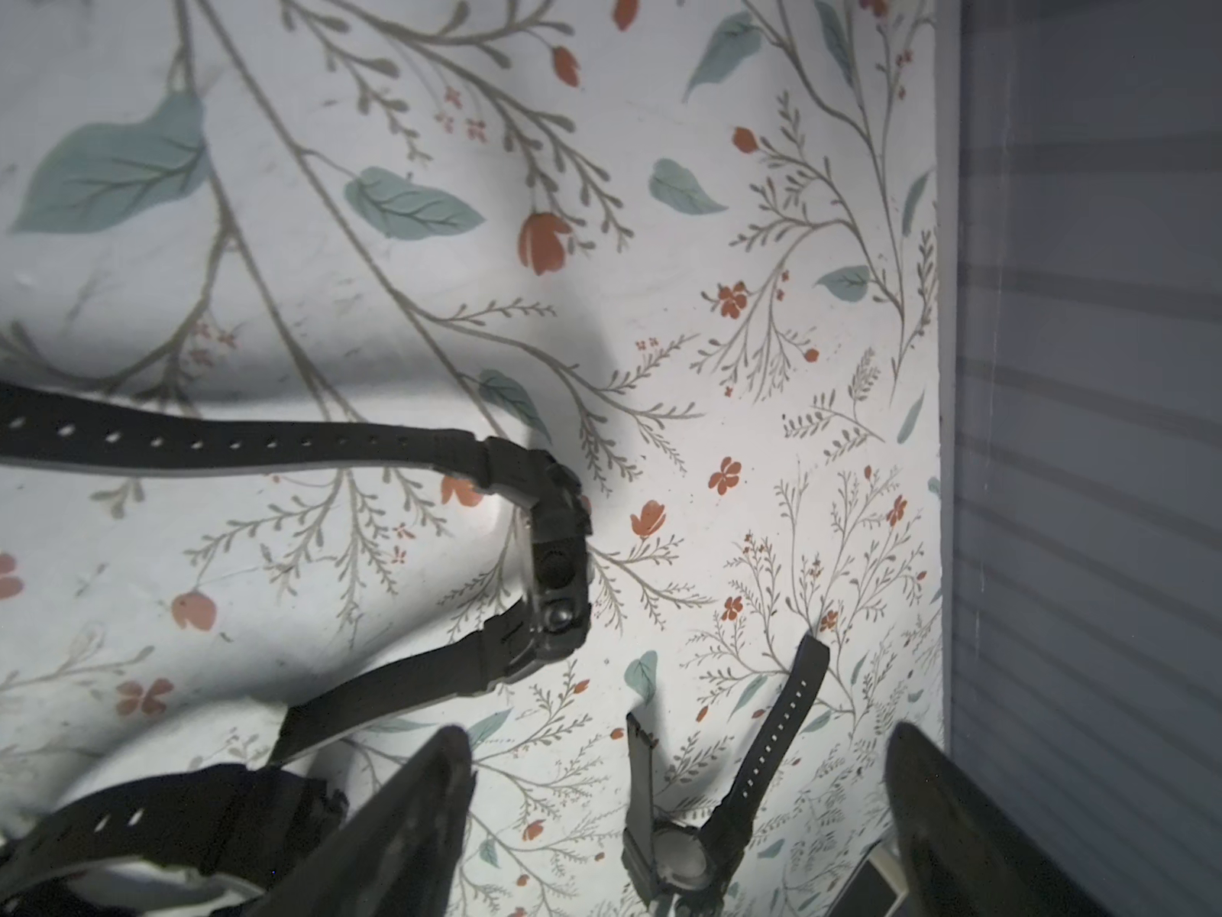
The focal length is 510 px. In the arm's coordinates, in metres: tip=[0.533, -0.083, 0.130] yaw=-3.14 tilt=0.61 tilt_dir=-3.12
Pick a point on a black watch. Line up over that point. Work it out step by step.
Black watch: at (681, 861)
Spot straight below the gripper: (556, 585)
Offset right in the image ≈ 0.056 m
Offset up in the image ≈ -0.211 m
Image right, in the arm's axes = (cos(yaw), sin(yaw)) = (cos(-3.14), sin(-3.14)) = (-1.000, -0.002)
Image up, in the arm's axes = (-sin(yaw), cos(yaw)) = (0.002, -1.000)
Move = offset right × image right + offset up × image up = 0.056 × (-1.000, -0.002) + (-0.211) × (0.002, -1.000) = (-0.056, 0.211) m
Target = tip + move = (0.533, -0.083) + (-0.056, 0.211) = (0.477, 0.128) m
Length of the move = √((-0.056)² + 0.211²) = 0.218 m
Lined up before moving (within 0.02 m)? 0.218 ≥ 0.02, so no
